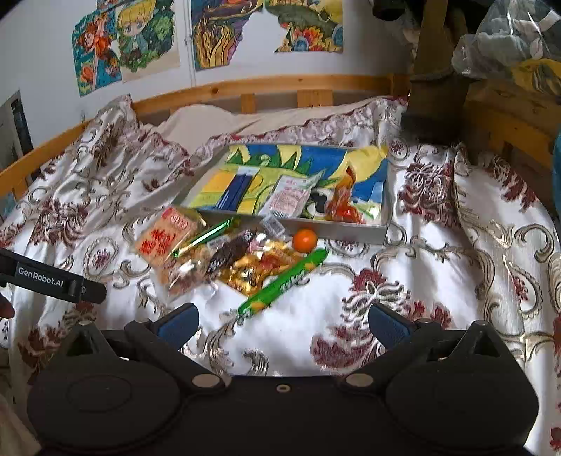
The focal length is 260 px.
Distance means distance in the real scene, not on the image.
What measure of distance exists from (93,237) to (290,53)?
0.823m

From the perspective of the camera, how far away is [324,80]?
74.7 cm

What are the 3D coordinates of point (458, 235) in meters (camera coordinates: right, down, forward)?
(0.254, -0.010, 0.322)

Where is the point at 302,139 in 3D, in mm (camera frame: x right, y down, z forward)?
(50, -282, 678)

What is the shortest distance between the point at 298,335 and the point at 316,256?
113mm

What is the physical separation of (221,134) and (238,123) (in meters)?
0.098

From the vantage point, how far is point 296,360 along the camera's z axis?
229 mm

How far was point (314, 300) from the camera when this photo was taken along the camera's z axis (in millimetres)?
285

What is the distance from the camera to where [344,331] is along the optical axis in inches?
9.80

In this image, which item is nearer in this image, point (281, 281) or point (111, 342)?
point (111, 342)

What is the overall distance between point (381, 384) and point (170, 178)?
0.643 metres

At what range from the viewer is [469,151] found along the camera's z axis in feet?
1.413

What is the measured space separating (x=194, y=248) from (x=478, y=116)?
0.620 m

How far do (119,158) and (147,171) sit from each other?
0.157 metres

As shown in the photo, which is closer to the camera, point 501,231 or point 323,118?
point 501,231

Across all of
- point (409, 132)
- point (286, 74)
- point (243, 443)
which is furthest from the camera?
point (286, 74)

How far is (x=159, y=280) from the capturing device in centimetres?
31.5

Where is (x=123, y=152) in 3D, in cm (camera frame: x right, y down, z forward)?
(-47.1, -26.3, 63.3)

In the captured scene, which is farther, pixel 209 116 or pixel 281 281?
pixel 209 116

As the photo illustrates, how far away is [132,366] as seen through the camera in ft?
0.179

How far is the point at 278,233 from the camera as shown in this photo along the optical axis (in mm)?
363

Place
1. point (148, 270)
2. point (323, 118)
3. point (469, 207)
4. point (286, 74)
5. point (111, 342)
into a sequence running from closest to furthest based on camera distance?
point (111, 342)
point (469, 207)
point (148, 270)
point (323, 118)
point (286, 74)

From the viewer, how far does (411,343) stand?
0.072 meters
